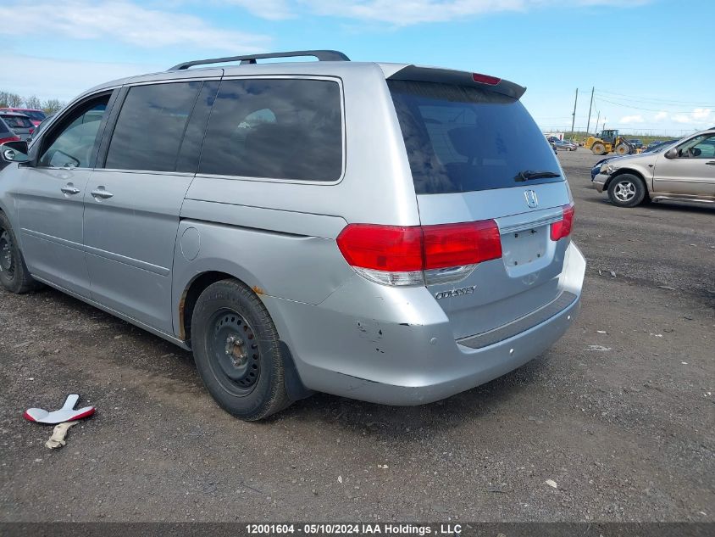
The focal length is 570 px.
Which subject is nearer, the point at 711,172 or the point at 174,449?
the point at 174,449

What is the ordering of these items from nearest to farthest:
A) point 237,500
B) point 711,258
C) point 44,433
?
point 237,500
point 44,433
point 711,258

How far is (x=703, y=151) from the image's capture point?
39.4 ft

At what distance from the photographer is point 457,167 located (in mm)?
2744

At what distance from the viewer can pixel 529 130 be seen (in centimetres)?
343

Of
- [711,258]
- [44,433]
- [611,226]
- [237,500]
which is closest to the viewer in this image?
[237,500]

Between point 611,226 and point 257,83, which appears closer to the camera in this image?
point 257,83

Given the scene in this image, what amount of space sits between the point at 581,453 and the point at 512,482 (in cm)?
49

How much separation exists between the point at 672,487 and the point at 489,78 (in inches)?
89.1

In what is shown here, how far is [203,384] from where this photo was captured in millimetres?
3565

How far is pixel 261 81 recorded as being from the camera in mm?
3151

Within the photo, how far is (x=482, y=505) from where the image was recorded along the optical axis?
2562 mm

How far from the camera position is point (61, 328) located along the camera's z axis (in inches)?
180

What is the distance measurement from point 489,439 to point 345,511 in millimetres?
972

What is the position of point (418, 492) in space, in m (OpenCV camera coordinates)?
(0.28, 1.03, 2.65)

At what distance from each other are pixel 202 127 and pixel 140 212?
26.3 inches

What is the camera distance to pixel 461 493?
264 centimetres

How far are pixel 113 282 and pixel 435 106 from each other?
246cm

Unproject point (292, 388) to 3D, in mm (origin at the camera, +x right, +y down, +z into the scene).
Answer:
(-330, 609, 2922)

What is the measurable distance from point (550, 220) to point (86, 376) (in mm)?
3045

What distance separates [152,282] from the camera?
139 inches

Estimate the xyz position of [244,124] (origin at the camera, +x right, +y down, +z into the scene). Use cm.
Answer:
(-62, -79, 315)

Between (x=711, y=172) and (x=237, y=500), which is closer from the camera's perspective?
(x=237, y=500)
